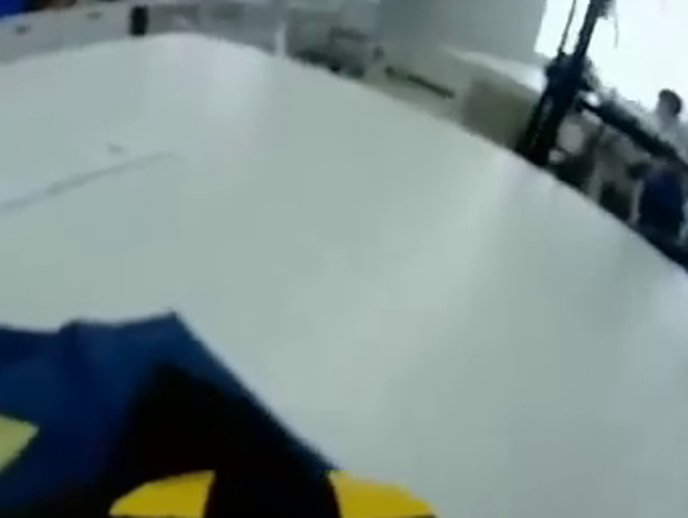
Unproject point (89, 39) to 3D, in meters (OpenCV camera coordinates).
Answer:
(-1.227, -1.173, 1.690)

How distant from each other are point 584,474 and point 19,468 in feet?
0.893

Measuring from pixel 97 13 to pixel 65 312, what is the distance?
2228 mm

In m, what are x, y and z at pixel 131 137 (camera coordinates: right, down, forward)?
(-0.200, -0.123, 0.366)

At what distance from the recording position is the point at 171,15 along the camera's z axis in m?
2.033

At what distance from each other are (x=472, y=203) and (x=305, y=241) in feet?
0.650

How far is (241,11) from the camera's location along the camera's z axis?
196.9cm

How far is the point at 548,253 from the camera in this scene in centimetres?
36.7

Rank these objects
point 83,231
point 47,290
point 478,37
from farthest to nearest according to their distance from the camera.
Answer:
point 478,37 → point 83,231 → point 47,290

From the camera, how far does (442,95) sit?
14.681 feet

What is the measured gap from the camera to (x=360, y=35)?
2.952 m

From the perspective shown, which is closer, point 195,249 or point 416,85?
point 195,249

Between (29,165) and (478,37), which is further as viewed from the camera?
(478,37)

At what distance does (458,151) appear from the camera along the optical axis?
525 millimetres

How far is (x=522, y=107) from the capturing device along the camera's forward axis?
1.812 metres

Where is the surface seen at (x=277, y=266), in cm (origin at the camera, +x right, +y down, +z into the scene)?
(-4.0, 0.4, 25.9)

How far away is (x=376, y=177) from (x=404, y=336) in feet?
0.648

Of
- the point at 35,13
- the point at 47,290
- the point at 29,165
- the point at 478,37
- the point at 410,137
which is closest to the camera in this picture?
the point at 47,290

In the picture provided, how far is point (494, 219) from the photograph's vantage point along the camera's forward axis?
15.37 inches

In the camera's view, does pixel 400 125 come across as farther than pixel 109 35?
No

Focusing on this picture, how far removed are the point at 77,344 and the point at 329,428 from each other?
124 mm

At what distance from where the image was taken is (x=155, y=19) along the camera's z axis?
2122 mm

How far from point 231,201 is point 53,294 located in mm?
148
